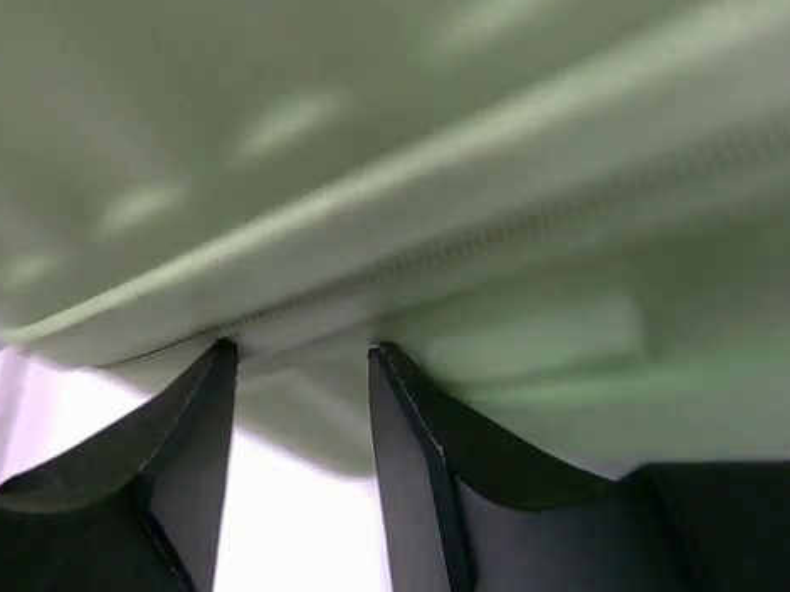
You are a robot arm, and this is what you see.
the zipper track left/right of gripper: right
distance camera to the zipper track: 9 cm
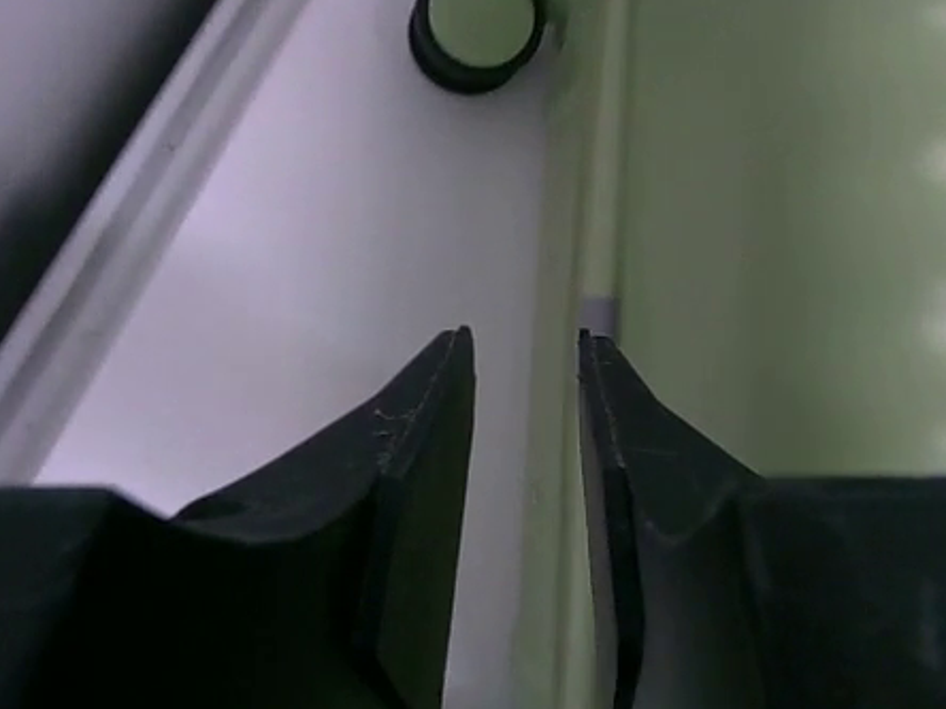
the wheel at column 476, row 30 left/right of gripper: left
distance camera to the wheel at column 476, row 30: 36 cm
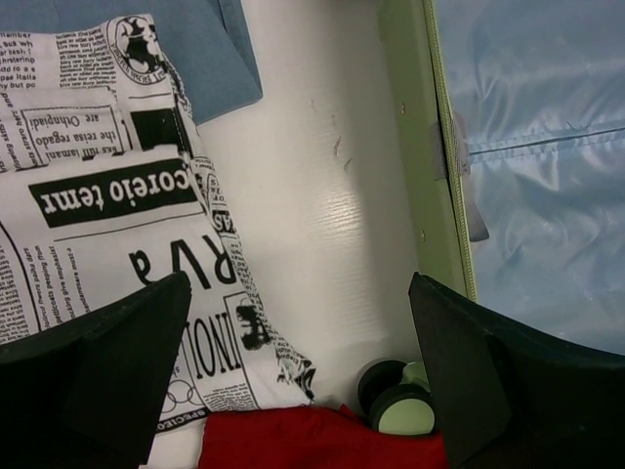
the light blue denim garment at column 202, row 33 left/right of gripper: left
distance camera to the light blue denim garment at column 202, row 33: 28 cm
